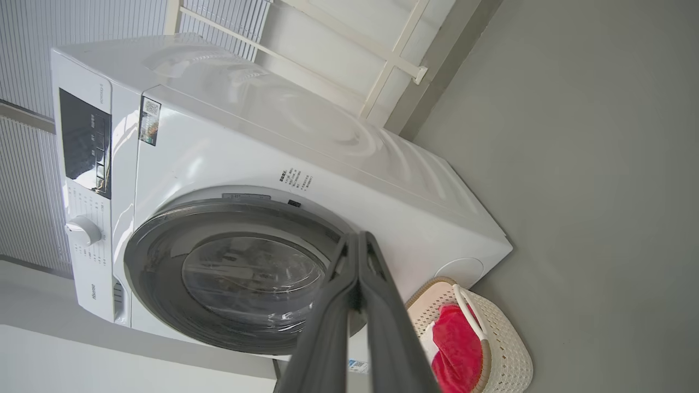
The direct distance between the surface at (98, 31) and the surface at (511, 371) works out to 171.4 centimetres.
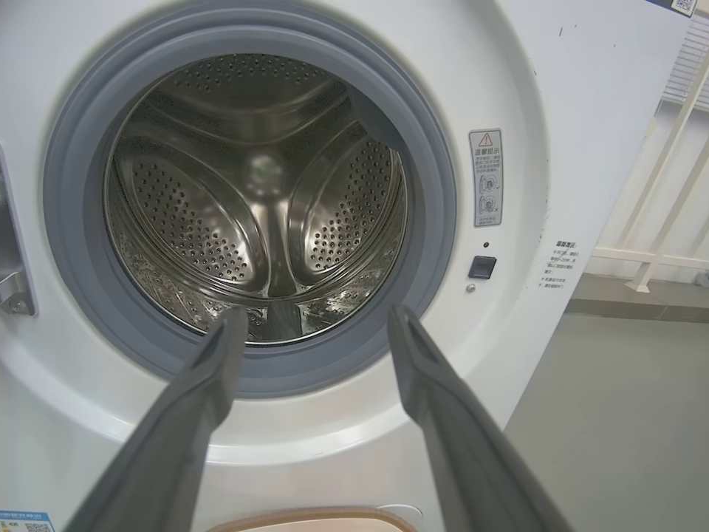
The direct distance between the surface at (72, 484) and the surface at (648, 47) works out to 65.4 centimetres.
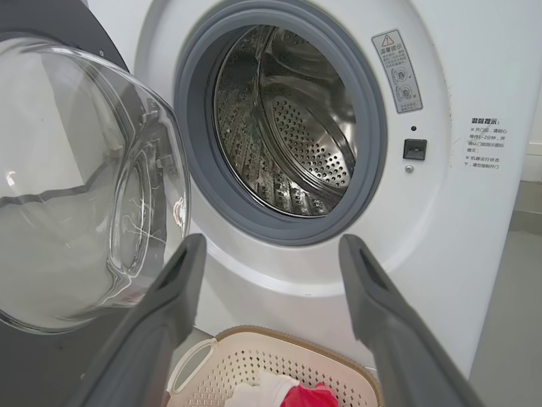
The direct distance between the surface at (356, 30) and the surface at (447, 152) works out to 15.5 centimetres.
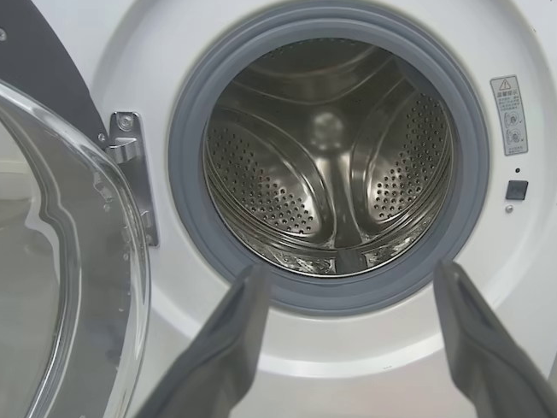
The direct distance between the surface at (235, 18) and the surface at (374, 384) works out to 44.0 centimetres.
